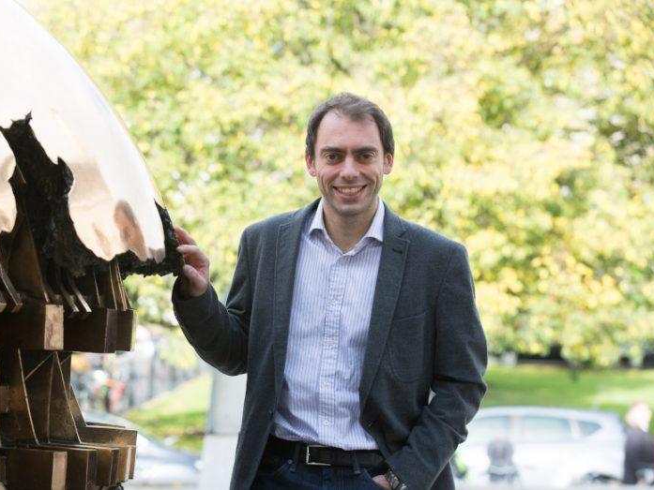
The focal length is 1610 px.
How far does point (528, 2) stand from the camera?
15730 mm

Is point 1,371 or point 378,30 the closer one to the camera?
point 1,371

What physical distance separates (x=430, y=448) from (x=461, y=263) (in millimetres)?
454

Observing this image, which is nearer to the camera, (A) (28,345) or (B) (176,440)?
(A) (28,345)

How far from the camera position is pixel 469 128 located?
47.8 feet

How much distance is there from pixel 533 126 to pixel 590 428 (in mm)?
3935

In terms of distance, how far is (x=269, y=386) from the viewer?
3703 mm

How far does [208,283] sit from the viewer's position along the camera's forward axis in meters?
3.47

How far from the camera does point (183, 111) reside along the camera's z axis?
15481 millimetres

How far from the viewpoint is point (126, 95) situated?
52.6ft

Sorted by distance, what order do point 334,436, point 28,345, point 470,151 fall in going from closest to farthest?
point 28,345 → point 334,436 → point 470,151

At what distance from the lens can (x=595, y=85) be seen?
16199 mm

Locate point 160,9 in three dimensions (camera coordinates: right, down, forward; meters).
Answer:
(-1.61, -2.28, 15.59)

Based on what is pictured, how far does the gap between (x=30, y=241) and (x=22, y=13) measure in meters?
0.40

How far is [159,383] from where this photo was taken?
36188 mm

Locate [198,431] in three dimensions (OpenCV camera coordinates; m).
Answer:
(-2.10, 3.05, 26.27)

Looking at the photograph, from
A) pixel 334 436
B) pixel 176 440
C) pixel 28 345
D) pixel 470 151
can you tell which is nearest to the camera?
pixel 28 345

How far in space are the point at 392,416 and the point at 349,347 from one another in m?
0.20

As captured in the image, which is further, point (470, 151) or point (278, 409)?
point (470, 151)

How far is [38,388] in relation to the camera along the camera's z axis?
8.21 ft

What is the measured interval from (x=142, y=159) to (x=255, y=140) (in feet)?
42.4

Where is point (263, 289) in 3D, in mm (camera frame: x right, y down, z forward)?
(-152, 107, 3832)

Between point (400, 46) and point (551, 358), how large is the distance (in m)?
37.8
